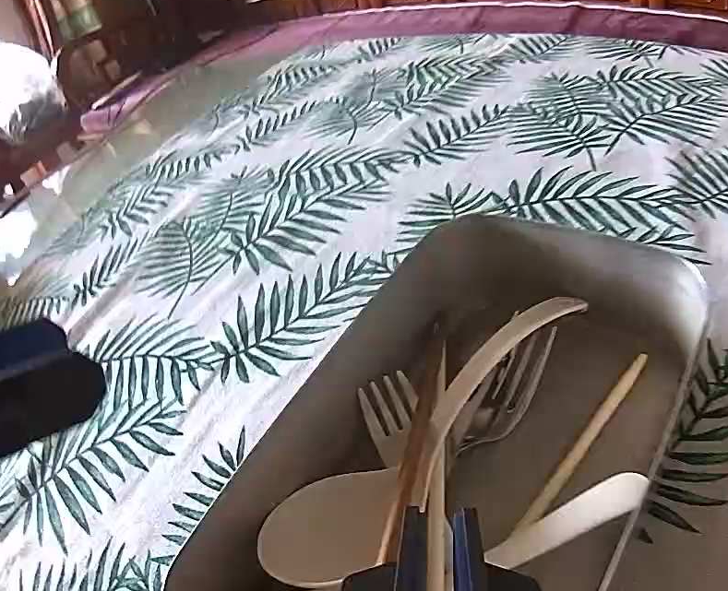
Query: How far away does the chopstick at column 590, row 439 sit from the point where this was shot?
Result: approximately 20.1 cm
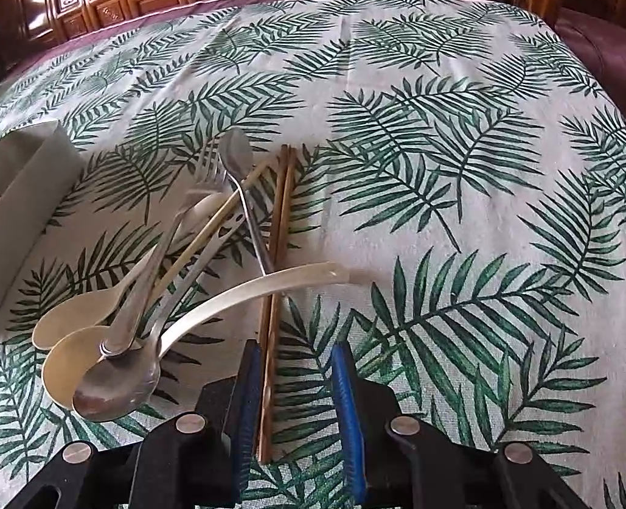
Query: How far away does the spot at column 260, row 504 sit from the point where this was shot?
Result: approximately 13.6 cm
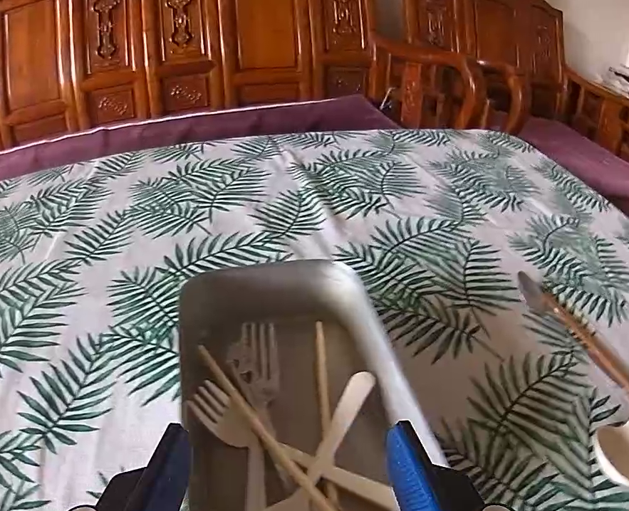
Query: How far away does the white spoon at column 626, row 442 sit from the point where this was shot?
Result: approximately 23.4 cm
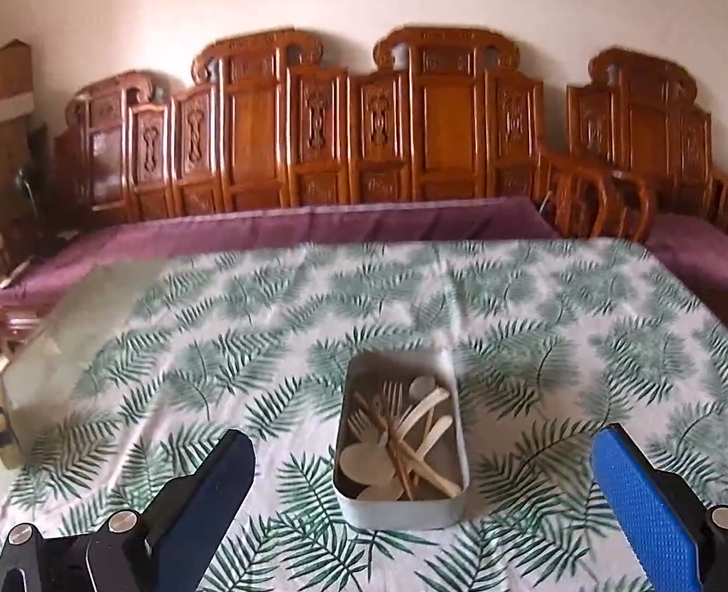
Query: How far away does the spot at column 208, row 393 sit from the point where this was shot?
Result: approximately 53.1 cm
